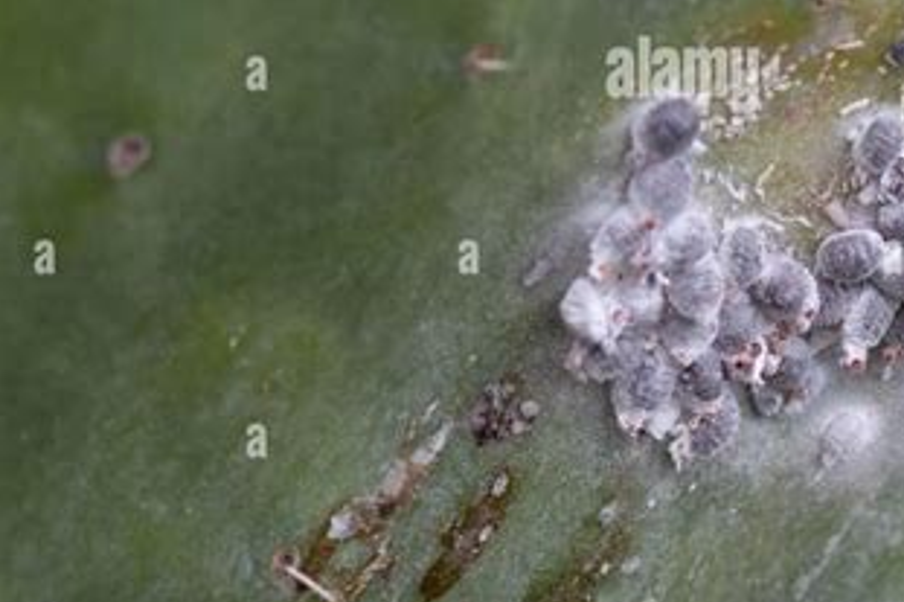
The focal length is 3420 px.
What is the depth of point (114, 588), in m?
0.242
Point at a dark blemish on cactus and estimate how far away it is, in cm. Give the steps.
Location: (370, 519)
Endpoints: (315, 594), (443, 417)
Span in the image = √((443 − 315)² + (594 − 417)²) = 218 px
Physical span ≈ 1.6 cm
Distance from the camera = focal length × physical span / span in the image = 3420 × 1.6 / 218 = 25.1 cm
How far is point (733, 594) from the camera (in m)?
0.263
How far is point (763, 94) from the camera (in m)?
0.243
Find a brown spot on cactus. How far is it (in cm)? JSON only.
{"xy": [466, 536], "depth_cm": 25.0}
